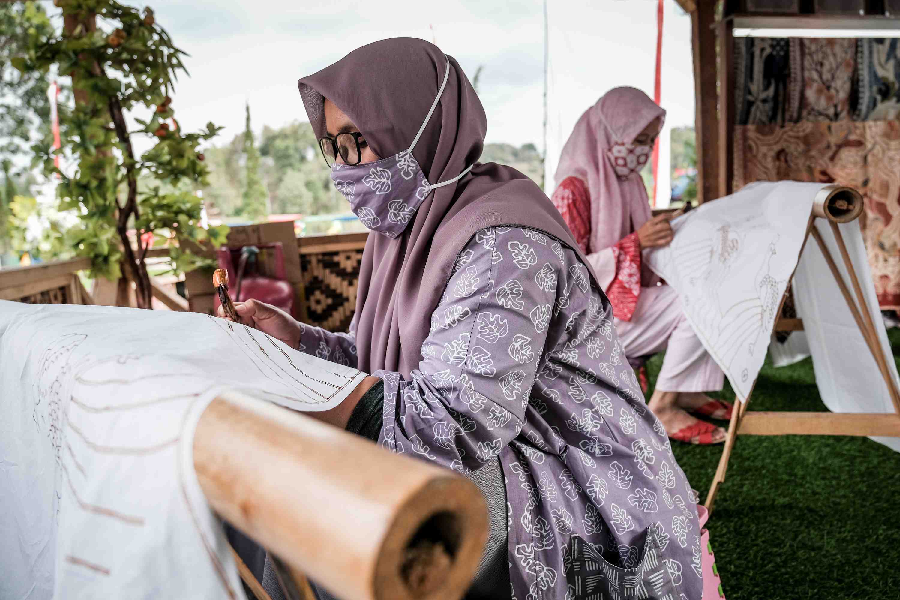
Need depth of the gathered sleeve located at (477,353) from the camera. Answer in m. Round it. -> 0.9
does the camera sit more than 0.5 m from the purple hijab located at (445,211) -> yep
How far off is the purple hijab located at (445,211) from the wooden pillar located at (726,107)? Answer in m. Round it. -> 1.9
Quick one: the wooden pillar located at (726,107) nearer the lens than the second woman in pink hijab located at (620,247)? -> nope
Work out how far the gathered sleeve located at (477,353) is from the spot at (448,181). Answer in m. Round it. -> 0.3
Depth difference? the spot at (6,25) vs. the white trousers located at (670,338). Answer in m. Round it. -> 0.6
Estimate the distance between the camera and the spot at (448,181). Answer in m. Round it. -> 1.1
